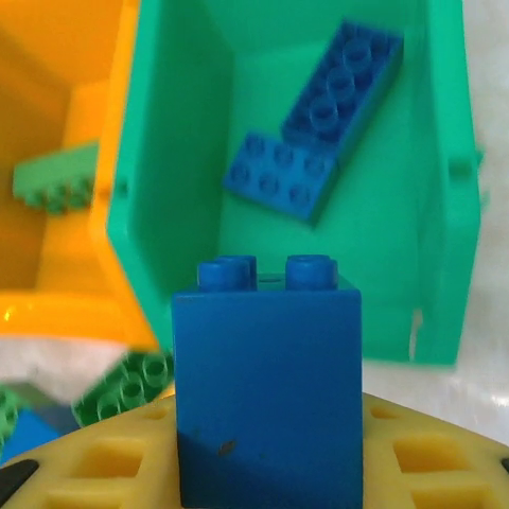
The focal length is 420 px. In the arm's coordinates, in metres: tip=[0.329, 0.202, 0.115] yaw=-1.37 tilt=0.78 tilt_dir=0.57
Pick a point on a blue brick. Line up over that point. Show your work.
Blue brick: pixel (268, 382)
Going straight down, the gripper lands at: (263, 416)
Gap right in the picture ≈ 0.011 m
Gap up in the picture ≈ 0.008 m
Picture right, in the arm's axes = (cos(yaw), sin(yaw)) = (cos(-1.37), sin(-1.37)) = (0.199, -0.980)
Picture up, in the arm's axes = (-sin(yaw), cos(yaw)) = (0.980, 0.199)
Move = gap right · picture right + gap up · picture up = 0.011 · (0.199, -0.980) + 0.008 · (0.980, 0.199) = (0.010, -0.009) m
Target = tip + move = (0.329, 0.202) + (0.010, -0.009) = (0.339, 0.193) m
Length of the move = √(0.010² + (-0.009)²) = 0.013 m
Lined up to begin with (within 0.02 m)? 0.013 < 0.02, so yes
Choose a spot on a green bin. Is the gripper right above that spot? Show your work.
Green bin: pixel (449, 212)
Going straight down, the gripper lands at: (263, 416)
Gap right in the picture ≈ 0.046 m
Gap up in the picture ≈ 0.052 m
Picture right, in the arm's axes = (cos(yaw), sin(yaw)) = (cos(-1.37), sin(-1.37)) = (0.199, -0.980)
Picture up, in the arm's axes = (-sin(yaw), cos(yaw)) = (0.980, 0.199)
Move = gap right · picture right + gap up · picture up = 0.046 · (0.199, -0.980) + 0.052 · (0.980, 0.199) = (0.060, -0.035) m
Target = tip + move = (0.329, 0.202) + (0.060, -0.035) = (0.389, 0.167) m
Length of the move = √(0.060² + (-0.035)²) = 0.069 m
Lined up (within 0.02 m)? 0.069 ≥ 0.02, so no
